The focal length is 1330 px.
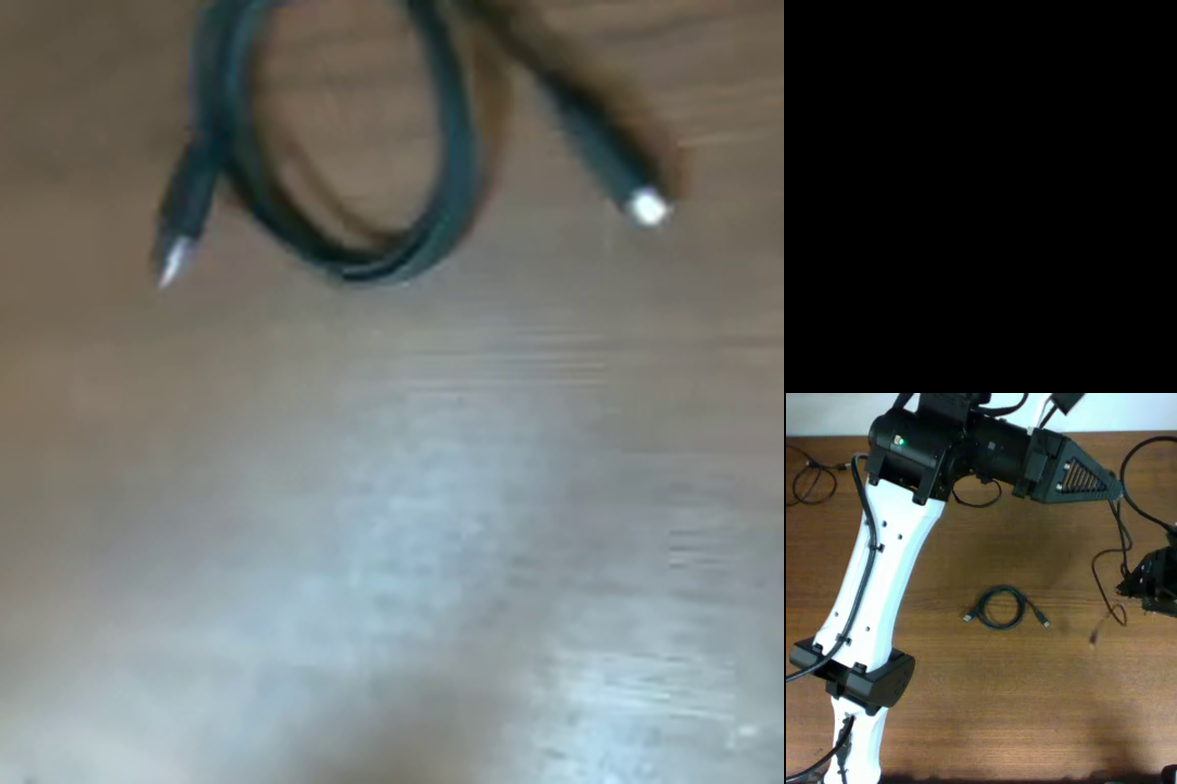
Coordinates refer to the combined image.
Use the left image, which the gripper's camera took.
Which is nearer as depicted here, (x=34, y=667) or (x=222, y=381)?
(x=222, y=381)

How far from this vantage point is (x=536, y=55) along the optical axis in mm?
299

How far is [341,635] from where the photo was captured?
0.431m

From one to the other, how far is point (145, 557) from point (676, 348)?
25.4 cm

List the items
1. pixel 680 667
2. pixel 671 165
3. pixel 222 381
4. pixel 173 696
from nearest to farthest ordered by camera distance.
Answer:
pixel 671 165 < pixel 680 667 < pixel 222 381 < pixel 173 696

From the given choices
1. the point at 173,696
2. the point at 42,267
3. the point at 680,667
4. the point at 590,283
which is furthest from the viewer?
the point at 173,696

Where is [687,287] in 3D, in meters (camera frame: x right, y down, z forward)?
(0.067, -0.023, 0.293)

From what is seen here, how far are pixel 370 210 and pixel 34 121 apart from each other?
0.454 feet

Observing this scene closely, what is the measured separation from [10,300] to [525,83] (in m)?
0.245

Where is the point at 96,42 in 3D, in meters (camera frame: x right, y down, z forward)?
(-0.082, -0.099, 0.401)

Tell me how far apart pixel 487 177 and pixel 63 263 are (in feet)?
0.605

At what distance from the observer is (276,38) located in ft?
1.154

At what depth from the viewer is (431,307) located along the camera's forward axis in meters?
0.351

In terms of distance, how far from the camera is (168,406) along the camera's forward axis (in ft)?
1.463

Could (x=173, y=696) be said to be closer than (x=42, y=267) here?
No

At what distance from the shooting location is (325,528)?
41.6 cm

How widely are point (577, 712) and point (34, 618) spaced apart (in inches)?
10.97

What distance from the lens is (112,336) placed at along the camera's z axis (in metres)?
0.453

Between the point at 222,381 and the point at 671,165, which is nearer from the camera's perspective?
the point at 671,165

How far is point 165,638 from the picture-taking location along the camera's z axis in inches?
19.89

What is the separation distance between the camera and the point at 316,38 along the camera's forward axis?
34.3cm

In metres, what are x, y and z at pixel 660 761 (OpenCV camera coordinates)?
(0.074, 0.102, 0.355)

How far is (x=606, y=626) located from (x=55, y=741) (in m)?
0.336
